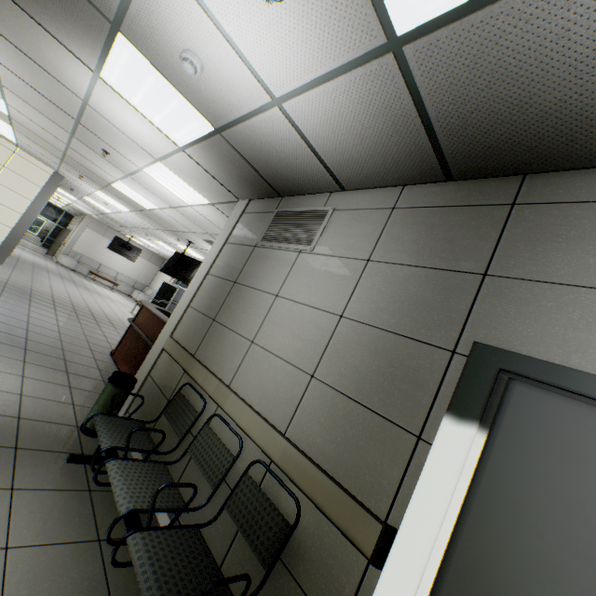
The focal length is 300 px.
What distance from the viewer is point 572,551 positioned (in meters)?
1.06

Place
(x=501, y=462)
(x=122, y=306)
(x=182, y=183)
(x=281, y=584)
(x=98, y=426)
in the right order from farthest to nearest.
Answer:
(x=122, y=306)
(x=182, y=183)
(x=98, y=426)
(x=281, y=584)
(x=501, y=462)

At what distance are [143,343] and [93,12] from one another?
4.28 metres

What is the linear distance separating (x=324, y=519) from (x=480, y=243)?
1.84 meters

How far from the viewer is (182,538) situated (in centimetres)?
174

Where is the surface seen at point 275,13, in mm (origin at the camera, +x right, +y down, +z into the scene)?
(-125, -1559, 1633)

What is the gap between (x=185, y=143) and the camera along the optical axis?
353 cm

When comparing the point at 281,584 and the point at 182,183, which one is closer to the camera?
the point at 281,584

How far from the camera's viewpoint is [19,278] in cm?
841

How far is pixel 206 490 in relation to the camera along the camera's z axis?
7.52 feet

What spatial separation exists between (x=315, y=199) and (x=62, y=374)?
411cm

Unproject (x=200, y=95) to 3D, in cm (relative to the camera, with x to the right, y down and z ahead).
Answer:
(-84, -175, 258)

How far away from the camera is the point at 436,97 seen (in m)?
1.63

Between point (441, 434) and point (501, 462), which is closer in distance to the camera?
point (501, 462)

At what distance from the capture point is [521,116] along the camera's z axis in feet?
4.99

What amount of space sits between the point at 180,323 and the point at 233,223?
5.02 ft

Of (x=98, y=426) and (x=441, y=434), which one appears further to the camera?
(x=98, y=426)

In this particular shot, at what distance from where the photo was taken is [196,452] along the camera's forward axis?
2424mm

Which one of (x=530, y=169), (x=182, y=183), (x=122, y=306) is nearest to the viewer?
(x=530, y=169)

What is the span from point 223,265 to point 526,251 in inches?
121

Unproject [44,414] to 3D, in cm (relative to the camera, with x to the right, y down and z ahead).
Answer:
(-258, 119, 303)

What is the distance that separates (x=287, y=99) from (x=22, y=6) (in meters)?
2.63

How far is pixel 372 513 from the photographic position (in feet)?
4.86
